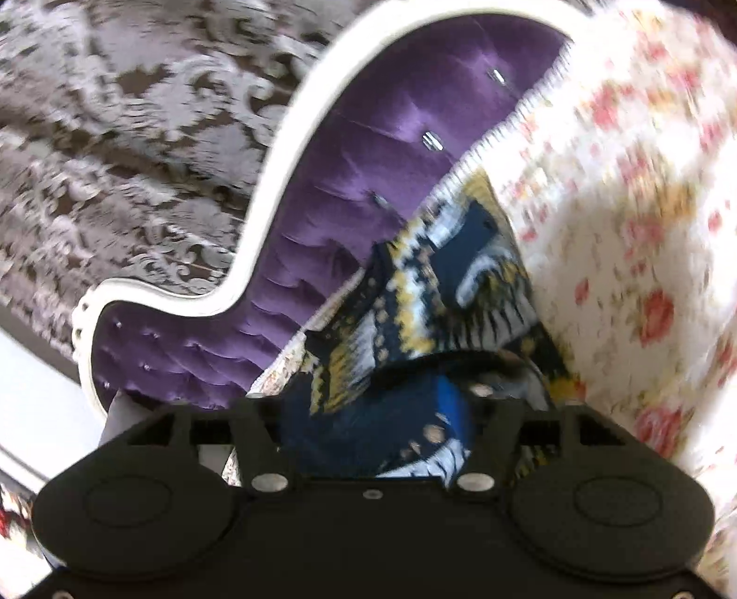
The spot at pixel (443, 287) has a depth from the camera of 24.0 cm.
In this image, the depth of the spot at pixel (649, 439) is roughly 9.0 cm.
The depth of the spot at pixel (370, 142) is 33.7 cm.
The spot at pixel (602, 105) lies at roughly 18.6 cm from the camera.
